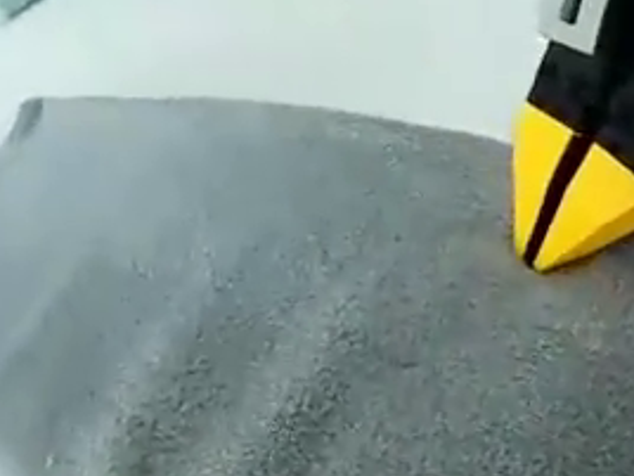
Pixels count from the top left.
What is the depth value of pixel (223, 119)?
Answer: Roughly 8.9 inches from the viewpoint.
Between pixel (83, 197) and pixel (211, 67), how far is it?
Answer: roughly 4.7 inches
What's the straight distance from pixel (223, 119) over to pixel (415, 8)?
Answer: Looks like 6.1 inches.
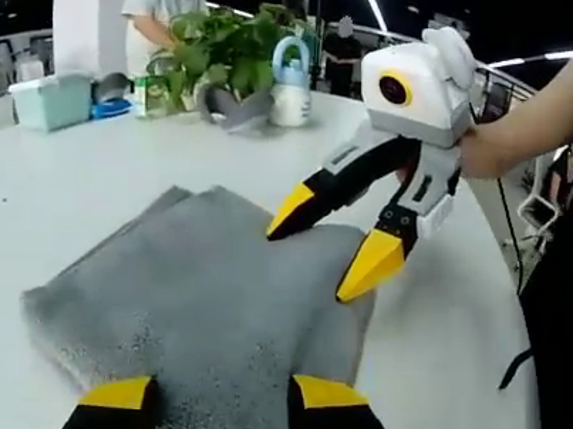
What is the depth value of pixel (366, 273)?
Answer: Roughly 6.5 inches from the viewpoint.
Between pixel (312, 250) and pixel (93, 203), how far is it?
Answer: roughly 9.2 inches
What's the straight distance from pixel (87, 311) over to pixel (454, 272)?
Answer: Looks like 12.1 inches.
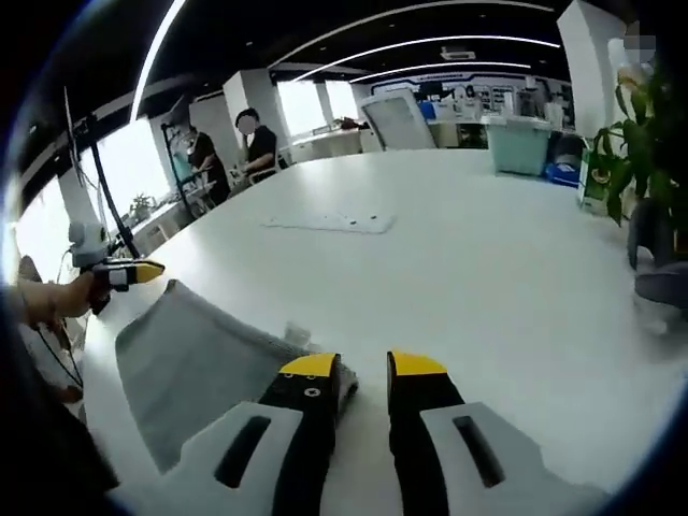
What is the depth value of pixel (206, 292)?
Answer: Roughly 11.1 inches from the viewpoint.
Between pixel (288, 151) and pixel (261, 70), how far is it?
Answer: roughly 91.1 inches
What's the straight distance from pixel (414, 123) over to pixel (206, 292)?
Answer: Looks like 37.8 inches.
